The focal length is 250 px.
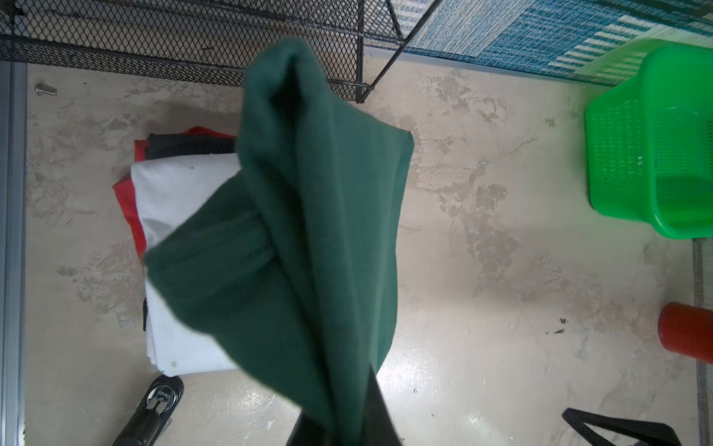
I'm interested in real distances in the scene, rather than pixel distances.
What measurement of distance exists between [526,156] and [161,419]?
621 millimetres

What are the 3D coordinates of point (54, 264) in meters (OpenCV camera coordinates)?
(-0.321, 0.050, 0.276)

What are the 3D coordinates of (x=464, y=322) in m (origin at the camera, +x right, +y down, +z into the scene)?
(0.191, 0.157, 0.392)

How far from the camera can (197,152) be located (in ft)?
0.85

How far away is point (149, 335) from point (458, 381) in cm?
41.8

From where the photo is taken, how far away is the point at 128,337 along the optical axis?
291 millimetres

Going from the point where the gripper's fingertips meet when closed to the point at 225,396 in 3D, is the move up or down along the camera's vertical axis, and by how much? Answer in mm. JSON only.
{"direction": "down", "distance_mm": 161}

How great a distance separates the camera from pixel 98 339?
0.932 ft

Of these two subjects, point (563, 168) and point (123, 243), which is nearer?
point (123, 243)

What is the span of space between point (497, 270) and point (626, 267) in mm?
295

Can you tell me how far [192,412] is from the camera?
304 mm

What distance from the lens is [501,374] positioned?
0.41 meters

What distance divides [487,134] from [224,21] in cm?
41.3

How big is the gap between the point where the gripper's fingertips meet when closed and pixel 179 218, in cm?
22.5

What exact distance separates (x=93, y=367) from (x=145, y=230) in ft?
0.60

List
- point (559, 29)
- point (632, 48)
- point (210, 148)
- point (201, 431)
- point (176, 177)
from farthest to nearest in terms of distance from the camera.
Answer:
1. point (632, 48)
2. point (559, 29)
3. point (201, 431)
4. point (210, 148)
5. point (176, 177)

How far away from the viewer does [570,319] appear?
1.446 feet

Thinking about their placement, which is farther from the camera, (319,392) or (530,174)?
(530,174)

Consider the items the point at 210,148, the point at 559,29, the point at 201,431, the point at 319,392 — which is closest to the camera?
the point at 319,392

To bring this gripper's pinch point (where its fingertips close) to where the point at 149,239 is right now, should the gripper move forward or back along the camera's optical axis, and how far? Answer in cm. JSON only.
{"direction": "forward", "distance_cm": 14.2}

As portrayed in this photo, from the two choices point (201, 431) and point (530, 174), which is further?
point (530, 174)

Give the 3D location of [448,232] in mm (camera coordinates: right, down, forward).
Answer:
(164, 24, 389)

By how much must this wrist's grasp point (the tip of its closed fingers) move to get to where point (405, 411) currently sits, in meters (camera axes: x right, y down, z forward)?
(0.092, 0.218, 0.273)

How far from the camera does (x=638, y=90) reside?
1.204 feet

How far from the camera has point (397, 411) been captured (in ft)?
1.20

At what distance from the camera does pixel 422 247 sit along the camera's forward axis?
37.8 centimetres

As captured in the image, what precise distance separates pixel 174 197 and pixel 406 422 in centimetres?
41.4
